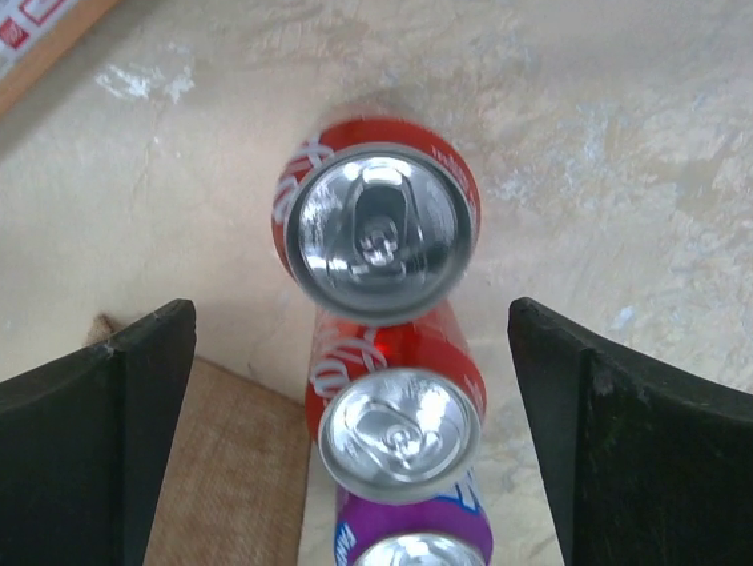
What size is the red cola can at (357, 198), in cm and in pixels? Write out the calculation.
Real size ~ 6.1 cm
Edge pixels: (303, 144), (449, 290)
Apparent size = sqrt((449 - 303)**2 + (290 - 144)**2) = 206 px
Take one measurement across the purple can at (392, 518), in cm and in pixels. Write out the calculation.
Real size ~ 6.0 cm
Edge pixels: (337, 518), (487, 518)
Apparent size = 487 - 337 = 150 px
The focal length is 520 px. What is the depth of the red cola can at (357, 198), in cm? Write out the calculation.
Depth = focal length * real size / apparent size = 520 * 6.1 / 206 = 15.4 cm
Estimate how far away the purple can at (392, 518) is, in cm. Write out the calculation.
Depth = focal length * real size / apparent size = 520 * 6.0 / 150 = 20.8 cm
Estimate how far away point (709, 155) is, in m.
0.257
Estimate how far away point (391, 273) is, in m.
0.151
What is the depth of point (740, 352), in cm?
29.5
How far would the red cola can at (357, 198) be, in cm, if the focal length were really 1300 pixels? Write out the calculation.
Depth = focal length * real size / apparent size = 1300 * 6.1 / 206 = 38.5 cm
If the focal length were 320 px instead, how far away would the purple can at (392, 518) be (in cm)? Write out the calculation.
Depth = focal length * real size / apparent size = 320 * 6.0 / 150 = 12.8 cm
